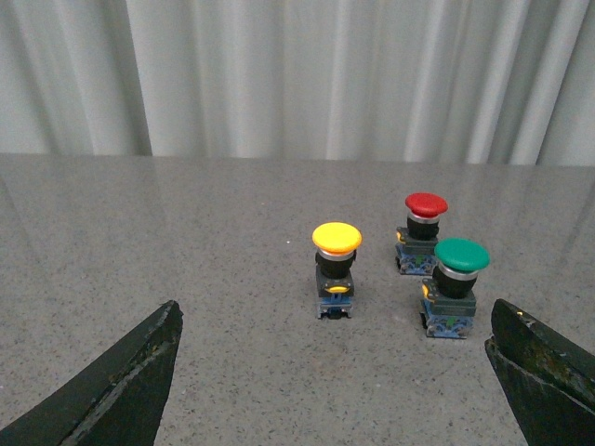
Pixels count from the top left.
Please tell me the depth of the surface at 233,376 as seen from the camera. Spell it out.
twenty-six centimetres

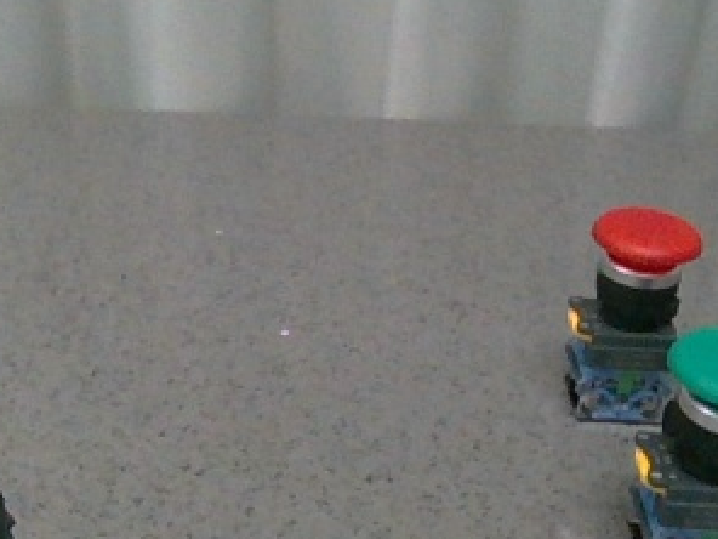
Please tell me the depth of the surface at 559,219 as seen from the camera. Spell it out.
fifty-five centimetres

